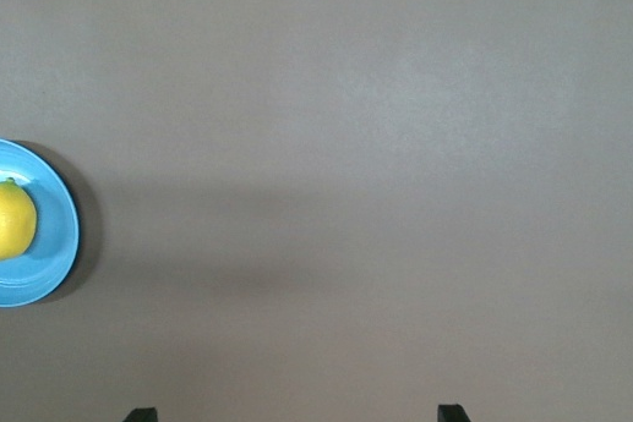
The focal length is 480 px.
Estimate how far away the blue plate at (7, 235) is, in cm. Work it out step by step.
Actual size ≈ 19.7 cm
Edge pixels: (7, 141), (7, 306)
Size in pixels = 306 − 141 = 165 px
Depth = focal length × actual size / size in pixels = 480 × 19.7 / 165 = 57.3 cm
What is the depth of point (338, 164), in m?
0.54
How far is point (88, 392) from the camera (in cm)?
60.7
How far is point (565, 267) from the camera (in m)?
0.55
